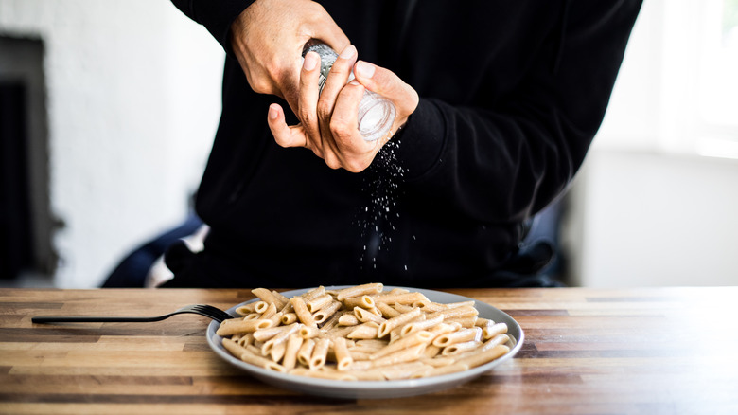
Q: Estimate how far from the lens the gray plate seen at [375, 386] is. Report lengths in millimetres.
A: Roughly 814 mm from the viewpoint.
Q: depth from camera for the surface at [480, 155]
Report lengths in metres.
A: Depth: 1.200 m.
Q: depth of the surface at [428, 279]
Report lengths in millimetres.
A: Roughly 1257 mm.
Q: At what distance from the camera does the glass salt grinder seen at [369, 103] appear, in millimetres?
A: 1003 mm, roughly.
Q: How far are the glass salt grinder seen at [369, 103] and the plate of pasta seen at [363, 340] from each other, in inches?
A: 8.7 in or so.
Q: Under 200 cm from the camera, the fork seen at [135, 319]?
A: yes
